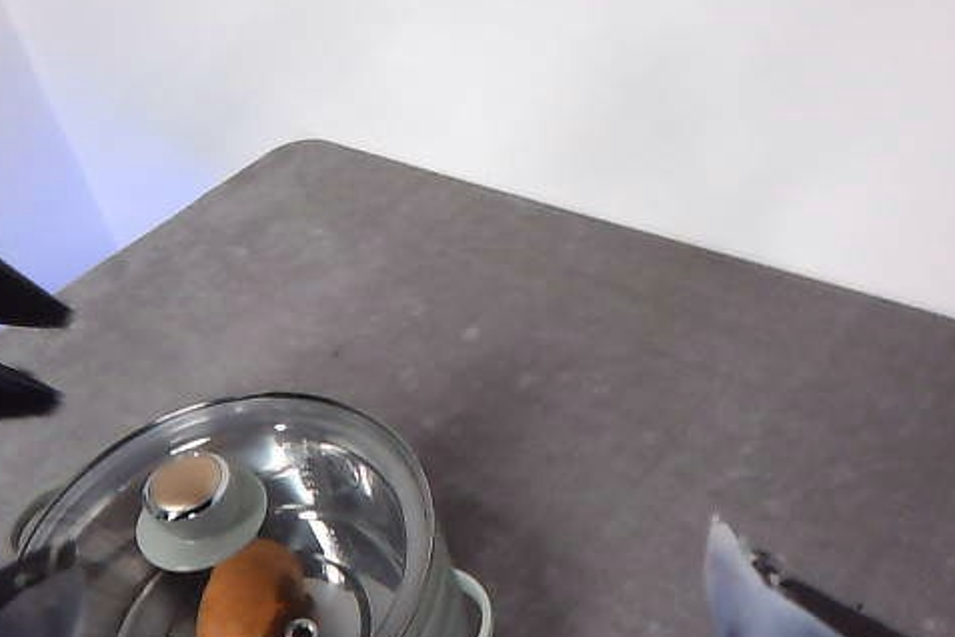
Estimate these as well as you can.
Q1. Is the gripper going to be short of the potato even after moving 20 inches in the direction it points? True or false?
A1. False

Q2. What's the left-right separation from the fingertips to the potato?
A2. Left: 3.3 inches

Q3. As seen by the hand camera, should the hand move up or down to line up on the potato?
A3. Down

